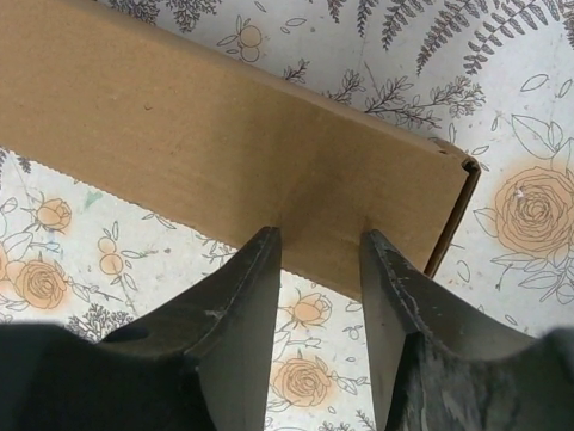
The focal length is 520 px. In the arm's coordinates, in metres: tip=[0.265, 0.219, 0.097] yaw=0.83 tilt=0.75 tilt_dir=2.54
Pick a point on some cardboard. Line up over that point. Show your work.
Cardboard: pixel (150, 117)
Spot straight below the gripper: (321, 238)
Gap right in the image ≈ -0.050 m
Gap up in the image ≈ 0.036 m
Image right, in the arm's axes = (cos(yaw), sin(yaw)) = (cos(0.83), sin(0.83)) = (0.675, 0.738)
Image up, in the arm's axes = (-sin(yaw), cos(yaw)) = (-0.738, 0.675)
Move = gap right × image right + gap up × image up = -0.050 × (0.675, 0.738) + 0.036 × (-0.738, 0.675) = (-0.060, -0.013) m
Target = tip + move = (0.265, 0.219) + (-0.060, -0.013) = (0.205, 0.206) m
Distance to move = √((-0.060)² + (-0.013)²) = 0.061 m
Already lined up (within 0.02 m)? 0.061 ≥ 0.02, so no
